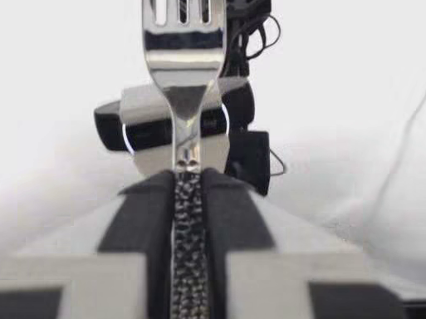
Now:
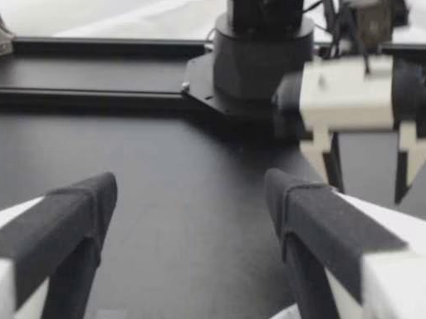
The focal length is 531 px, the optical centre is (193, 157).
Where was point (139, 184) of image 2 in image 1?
out of view
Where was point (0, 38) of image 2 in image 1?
out of view
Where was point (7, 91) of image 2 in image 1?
out of view
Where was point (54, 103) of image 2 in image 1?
out of view
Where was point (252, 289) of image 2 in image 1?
out of view
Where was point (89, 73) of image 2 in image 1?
out of view
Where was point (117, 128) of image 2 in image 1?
out of view
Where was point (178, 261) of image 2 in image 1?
out of view
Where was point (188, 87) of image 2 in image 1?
out of view
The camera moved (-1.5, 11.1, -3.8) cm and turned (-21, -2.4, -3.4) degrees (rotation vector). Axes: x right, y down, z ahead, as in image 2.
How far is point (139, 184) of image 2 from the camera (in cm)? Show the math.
In image 1: out of view, so can't triangulate
Depth by eye ≈ 54.3 cm
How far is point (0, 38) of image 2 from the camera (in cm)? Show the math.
In image 1: out of view, so can't triangulate
Depth by eye ≈ 82.5 cm
